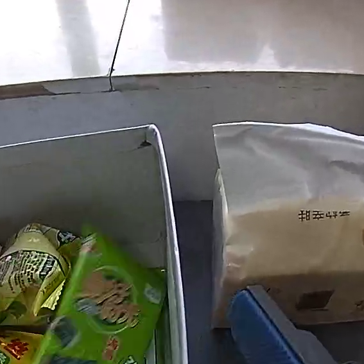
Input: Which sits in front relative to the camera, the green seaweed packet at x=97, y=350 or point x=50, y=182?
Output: green seaweed packet at x=97, y=350
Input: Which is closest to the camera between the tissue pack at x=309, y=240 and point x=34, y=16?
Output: tissue pack at x=309, y=240
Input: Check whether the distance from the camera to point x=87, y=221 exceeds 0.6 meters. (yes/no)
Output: no
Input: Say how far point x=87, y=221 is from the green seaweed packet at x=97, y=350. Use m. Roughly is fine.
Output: 0.11
